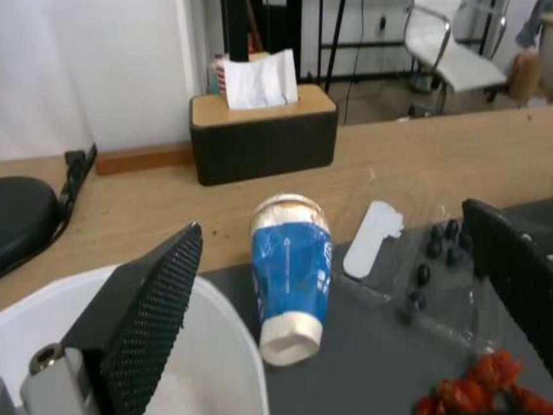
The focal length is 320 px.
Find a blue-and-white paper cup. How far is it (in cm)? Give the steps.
Pixel: (292, 275)
Edge pixels: (253, 280), (331, 280)
Span in pixels = 331 - 253 = 78 px
Physical span ≈ 7.3 cm
Depth = focal length * physical span / span in pixels = 320 * 7.3 / 78 = 29.9 cm
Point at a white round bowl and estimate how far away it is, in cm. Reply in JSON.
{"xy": [214, 347], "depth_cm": 23.0}
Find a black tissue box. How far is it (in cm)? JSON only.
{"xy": [262, 129], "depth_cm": 45.6}
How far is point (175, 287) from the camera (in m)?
0.097
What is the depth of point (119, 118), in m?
0.461
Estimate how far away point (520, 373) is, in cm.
30.2
